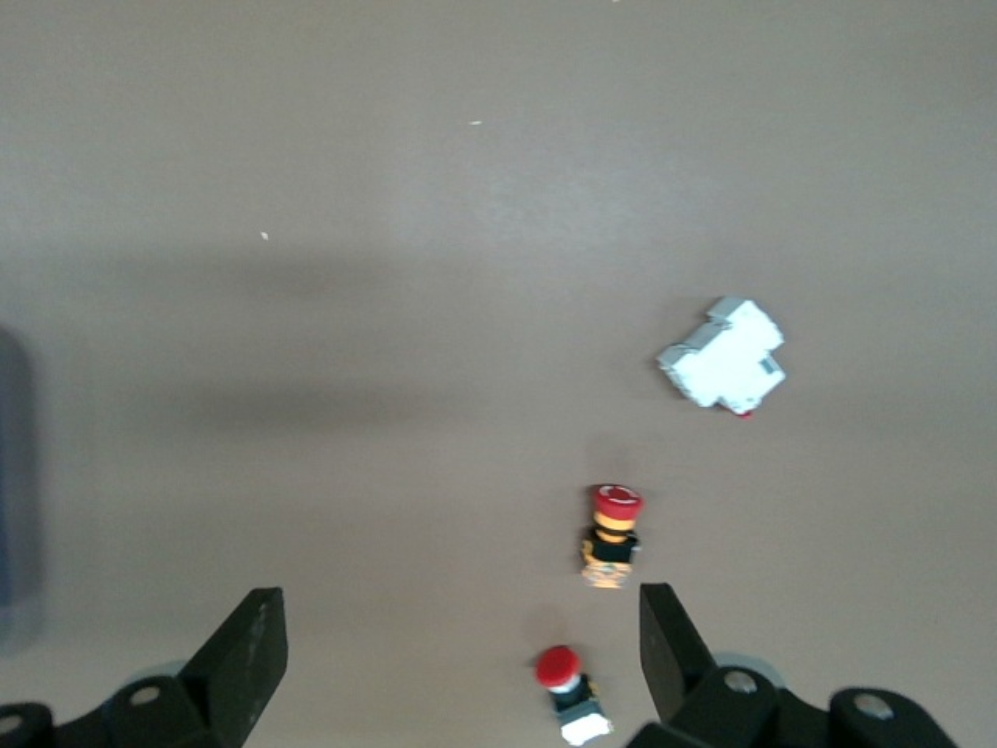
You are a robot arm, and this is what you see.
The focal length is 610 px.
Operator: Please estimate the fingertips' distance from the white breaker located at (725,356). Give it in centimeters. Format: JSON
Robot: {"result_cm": 33.4}
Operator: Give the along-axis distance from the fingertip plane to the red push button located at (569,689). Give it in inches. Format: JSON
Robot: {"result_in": 12.1}
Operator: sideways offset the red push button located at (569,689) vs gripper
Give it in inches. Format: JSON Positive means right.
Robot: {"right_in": 2.7}
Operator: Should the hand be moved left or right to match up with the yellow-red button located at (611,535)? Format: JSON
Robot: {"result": "right"}
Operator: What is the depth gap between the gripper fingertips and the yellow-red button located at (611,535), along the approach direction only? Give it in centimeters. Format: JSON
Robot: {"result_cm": 29.6}
